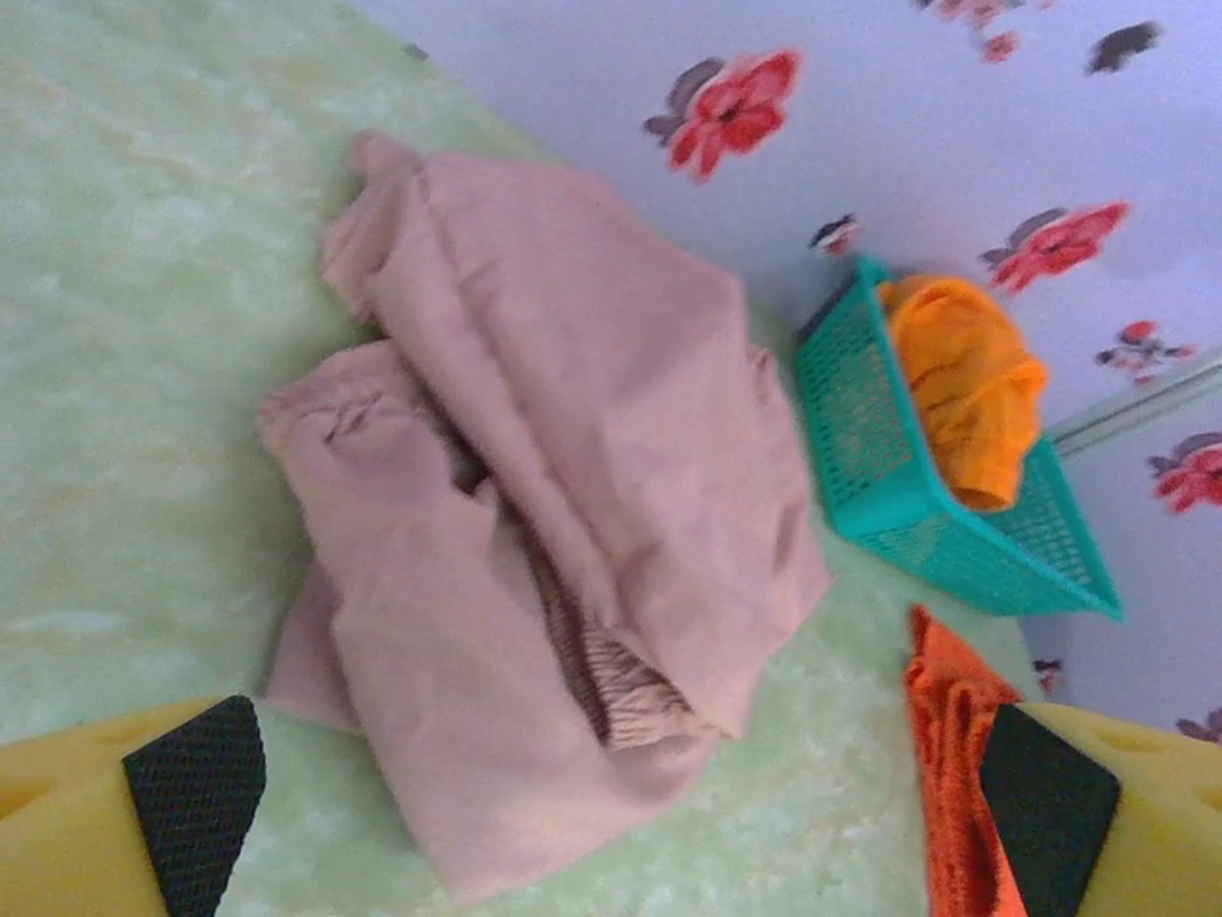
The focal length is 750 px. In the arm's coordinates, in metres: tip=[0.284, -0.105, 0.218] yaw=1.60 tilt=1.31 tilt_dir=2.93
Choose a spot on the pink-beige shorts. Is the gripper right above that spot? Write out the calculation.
Pink-beige shorts: at (573, 497)
Where the gripper would land: (145, 905)
Offset right in the picture ~ 0.078 m
Offset up in the picture ~ 0.139 m
Picture right, in the arm's axes = (cos(yaw), sin(yaw)) = (cos(1.60), sin(1.60)) = (-0.029, 1.000)
Picture up, in the arm's axes = (-sin(yaw), cos(yaw)) = (-1.000, -0.029)
Move = offset right * picture right + offset up * picture up = 0.078 * (-0.029, 1.000) + 0.139 * (-1.000, -0.029) = (-0.141, 0.074) m
Goal = tip + move = (0.284, -0.105) + (-0.141, 0.074) = (0.143, -0.031) m
Length of the move = sqrt((-0.141)**2 + 0.074**2) = 0.159 m
Lined up (within 0.02 m)? 0.159 >= 0.02, so no
